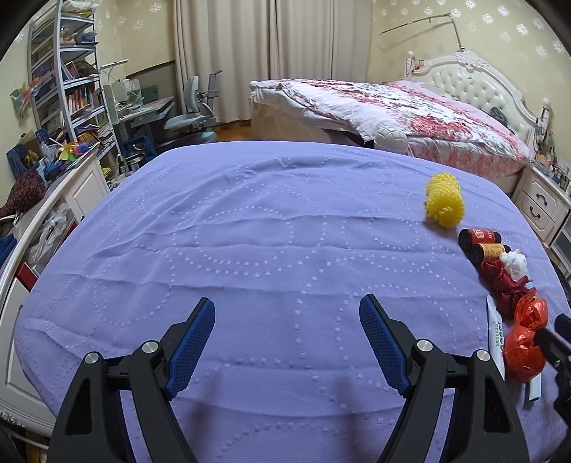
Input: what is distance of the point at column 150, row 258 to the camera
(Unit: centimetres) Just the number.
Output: 19.6
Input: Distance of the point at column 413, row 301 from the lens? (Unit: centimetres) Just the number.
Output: 15.8
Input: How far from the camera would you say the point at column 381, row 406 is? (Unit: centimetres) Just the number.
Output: 10.2
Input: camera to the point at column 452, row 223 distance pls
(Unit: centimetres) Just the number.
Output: 21.5
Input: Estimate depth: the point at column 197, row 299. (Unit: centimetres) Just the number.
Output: 16.5
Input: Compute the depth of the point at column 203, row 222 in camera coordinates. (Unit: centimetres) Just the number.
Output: 23.5
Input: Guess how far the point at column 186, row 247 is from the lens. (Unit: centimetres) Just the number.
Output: 20.8
